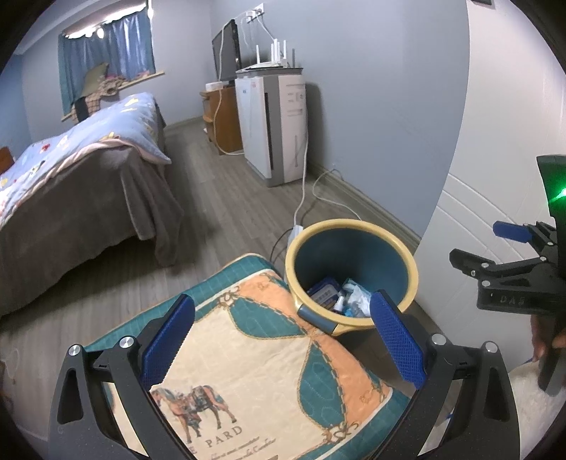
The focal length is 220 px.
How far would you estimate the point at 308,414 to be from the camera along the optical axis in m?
0.220

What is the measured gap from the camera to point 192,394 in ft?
0.808

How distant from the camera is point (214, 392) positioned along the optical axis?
252 mm

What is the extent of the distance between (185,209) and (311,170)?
0.702 meters

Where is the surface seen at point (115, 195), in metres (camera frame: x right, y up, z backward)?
(-0.544, 0.114, -0.550)

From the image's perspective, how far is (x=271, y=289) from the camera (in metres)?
0.387

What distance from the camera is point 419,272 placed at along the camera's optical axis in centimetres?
53.6

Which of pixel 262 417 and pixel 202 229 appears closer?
pixel 262 417

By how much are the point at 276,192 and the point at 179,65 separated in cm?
263.1

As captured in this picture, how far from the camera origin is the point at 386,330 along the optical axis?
8.6cm

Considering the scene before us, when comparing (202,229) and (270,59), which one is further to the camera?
(270,59)

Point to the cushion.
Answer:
(255, 372)

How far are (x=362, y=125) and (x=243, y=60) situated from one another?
93.4 cm

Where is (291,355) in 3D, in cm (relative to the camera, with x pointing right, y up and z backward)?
(1.2, -19.0, -29.3)

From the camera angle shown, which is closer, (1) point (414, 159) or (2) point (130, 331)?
(2) point (130, 331)

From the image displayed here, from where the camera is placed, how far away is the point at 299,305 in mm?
332

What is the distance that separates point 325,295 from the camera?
0.512 m

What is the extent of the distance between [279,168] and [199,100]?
2407 millimetres
